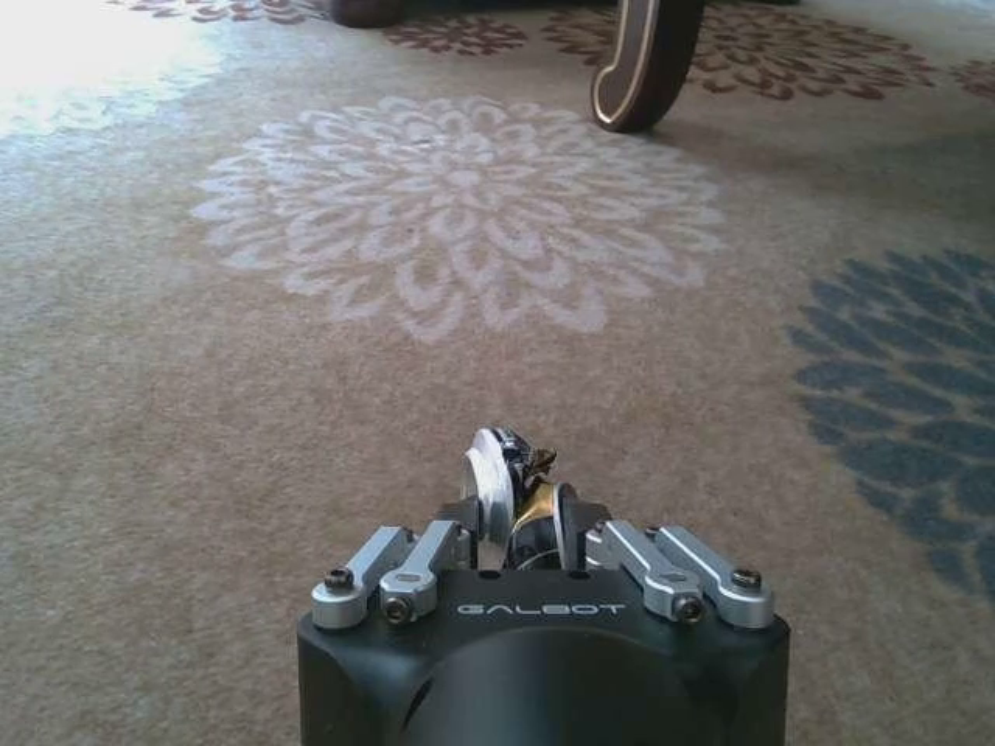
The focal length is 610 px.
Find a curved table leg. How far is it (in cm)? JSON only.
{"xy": [645, 64], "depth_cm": 56.0}
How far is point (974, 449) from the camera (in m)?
0.31
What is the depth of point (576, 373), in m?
0.34
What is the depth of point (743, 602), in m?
0.13
